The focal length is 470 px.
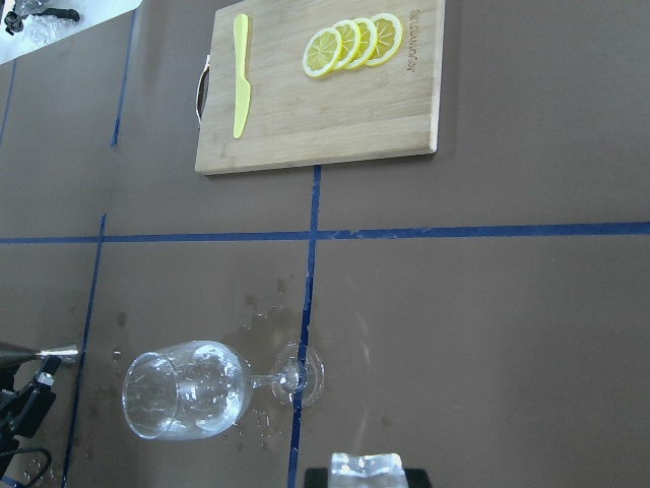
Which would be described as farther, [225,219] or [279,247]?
[225,219]

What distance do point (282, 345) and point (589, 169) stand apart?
0.353 m

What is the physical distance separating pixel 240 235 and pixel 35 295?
1.527ft

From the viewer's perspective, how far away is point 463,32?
0.485 metres

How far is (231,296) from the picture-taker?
0.584 metres

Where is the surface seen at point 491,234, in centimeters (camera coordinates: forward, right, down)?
(43.6, 15.3, -0.8)

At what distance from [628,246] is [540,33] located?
0.216 meters

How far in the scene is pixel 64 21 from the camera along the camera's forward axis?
1.115 meters

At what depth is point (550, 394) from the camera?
1.278 feet

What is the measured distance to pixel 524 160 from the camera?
432 mm

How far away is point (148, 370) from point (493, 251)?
312 millimetres

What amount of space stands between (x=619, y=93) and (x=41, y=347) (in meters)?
0.871

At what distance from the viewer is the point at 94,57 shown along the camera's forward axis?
847 millimetres

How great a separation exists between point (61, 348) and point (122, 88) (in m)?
0.429

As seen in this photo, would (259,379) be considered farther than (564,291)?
Yes

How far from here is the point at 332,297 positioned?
1.672ft

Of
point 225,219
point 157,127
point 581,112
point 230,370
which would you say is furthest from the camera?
point 157,127

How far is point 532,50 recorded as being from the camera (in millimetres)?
445

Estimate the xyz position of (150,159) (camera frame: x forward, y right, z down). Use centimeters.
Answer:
(71.4, -26.6, -12.7)

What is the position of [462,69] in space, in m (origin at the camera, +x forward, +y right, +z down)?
(0.478, 0.139, -0.176)

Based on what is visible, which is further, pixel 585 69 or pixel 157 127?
pixel 157 127

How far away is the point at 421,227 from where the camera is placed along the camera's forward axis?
471mm

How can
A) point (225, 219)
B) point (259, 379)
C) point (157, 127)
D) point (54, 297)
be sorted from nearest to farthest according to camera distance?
point (259, 379), point (225, 219), point (157, 127), point (54, 297)
